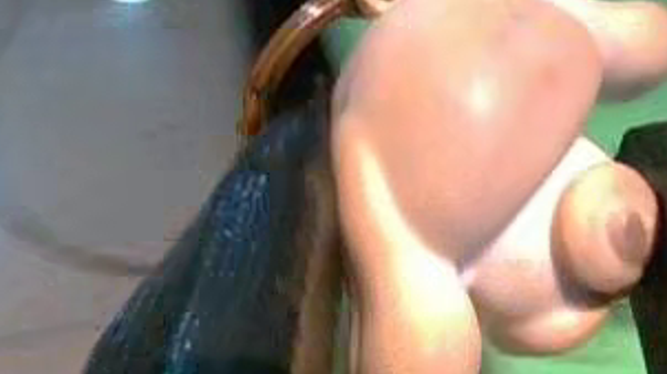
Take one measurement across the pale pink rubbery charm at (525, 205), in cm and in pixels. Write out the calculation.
Physical size ≈ 3.1 cm
Edges: (337, 178), (656, 225)
Size in pixels = √((656 - 337)² + (225 - 178)²) = 322 px
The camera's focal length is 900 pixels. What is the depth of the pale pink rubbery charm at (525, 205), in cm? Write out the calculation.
Distance from the camera = focal length × physical size / size in pixels = 900 × 3.1 / 322 = 8.7 cm
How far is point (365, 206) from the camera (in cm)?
8.4
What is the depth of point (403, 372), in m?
0.079
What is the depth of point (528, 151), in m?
0.085
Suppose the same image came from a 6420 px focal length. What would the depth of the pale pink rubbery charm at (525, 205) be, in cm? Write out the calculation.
Distance from the camera = focal length × physical size / size in pixels = 6420 × 3.1 / 322 = 61.8 cm
